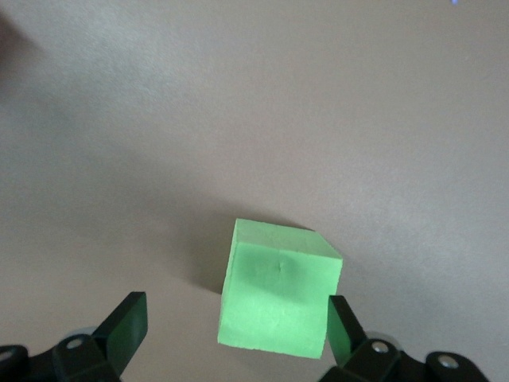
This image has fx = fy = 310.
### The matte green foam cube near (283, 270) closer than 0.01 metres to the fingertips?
no

